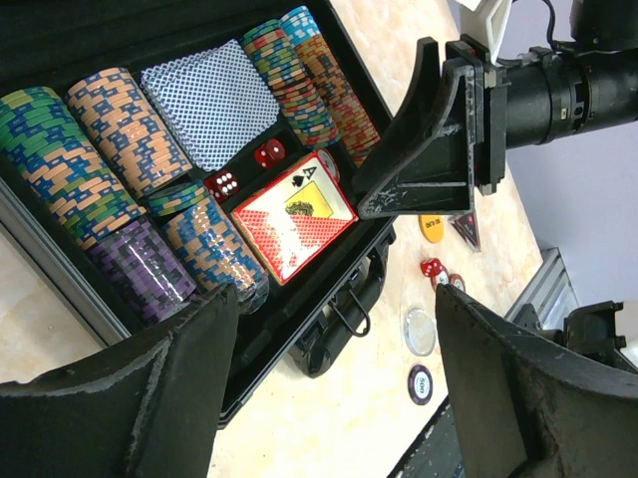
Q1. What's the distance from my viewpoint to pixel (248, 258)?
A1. 27.9cm

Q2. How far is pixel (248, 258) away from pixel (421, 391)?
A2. 26.2cm

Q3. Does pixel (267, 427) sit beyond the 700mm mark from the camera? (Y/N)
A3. N

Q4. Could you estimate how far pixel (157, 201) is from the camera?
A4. 25.5cm

